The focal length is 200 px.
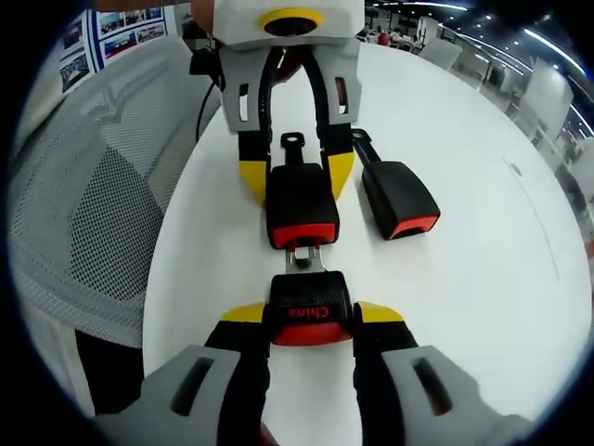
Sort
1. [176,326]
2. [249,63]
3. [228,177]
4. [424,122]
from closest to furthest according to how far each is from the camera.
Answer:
1. [249,63]
2. [176,326]
3. [228,177]
4. [424,122]

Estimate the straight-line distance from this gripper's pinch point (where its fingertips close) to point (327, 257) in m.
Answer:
0.045

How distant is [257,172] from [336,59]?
10.4cm

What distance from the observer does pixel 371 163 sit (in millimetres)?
171

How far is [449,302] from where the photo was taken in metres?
0.123

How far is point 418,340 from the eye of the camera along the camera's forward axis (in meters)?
0.109

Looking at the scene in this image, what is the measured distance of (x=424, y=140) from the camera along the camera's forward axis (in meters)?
0.252

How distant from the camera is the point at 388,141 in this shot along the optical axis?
0.785 ft

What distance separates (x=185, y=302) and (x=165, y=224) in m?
0.087

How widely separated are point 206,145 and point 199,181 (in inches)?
2.94

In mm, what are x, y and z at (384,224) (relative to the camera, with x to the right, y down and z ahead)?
(65, 2, 147)

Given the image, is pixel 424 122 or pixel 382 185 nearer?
pixel 382 185

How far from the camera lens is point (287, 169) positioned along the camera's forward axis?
0.541ft

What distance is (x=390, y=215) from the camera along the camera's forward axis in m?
0.140

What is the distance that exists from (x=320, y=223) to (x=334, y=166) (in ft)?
0.168

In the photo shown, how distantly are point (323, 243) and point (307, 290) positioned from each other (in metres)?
0.044

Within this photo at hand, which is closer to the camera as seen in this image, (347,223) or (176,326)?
(176,326)

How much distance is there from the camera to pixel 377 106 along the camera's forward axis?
0.297m

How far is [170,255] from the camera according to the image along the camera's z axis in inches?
5.81

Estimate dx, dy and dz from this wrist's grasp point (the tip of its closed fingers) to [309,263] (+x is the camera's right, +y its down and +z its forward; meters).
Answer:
(0.001, -0.032, 0.015)

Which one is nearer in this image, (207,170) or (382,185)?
(382,185)

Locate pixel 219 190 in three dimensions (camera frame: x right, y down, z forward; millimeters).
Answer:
(-86, -33, 189)

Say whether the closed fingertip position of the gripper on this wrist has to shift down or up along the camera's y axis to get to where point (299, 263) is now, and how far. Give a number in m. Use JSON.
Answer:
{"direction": "up", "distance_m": 0.032}

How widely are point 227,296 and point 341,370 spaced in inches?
3.80

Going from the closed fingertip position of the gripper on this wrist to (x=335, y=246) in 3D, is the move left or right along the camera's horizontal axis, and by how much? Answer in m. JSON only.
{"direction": "right", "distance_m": 0.022}

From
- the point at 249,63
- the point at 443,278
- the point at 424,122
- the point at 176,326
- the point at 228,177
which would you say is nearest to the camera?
the point at 249,63

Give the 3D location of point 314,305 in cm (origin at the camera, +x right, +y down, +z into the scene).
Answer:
(0.7, 4.8, 10.8)
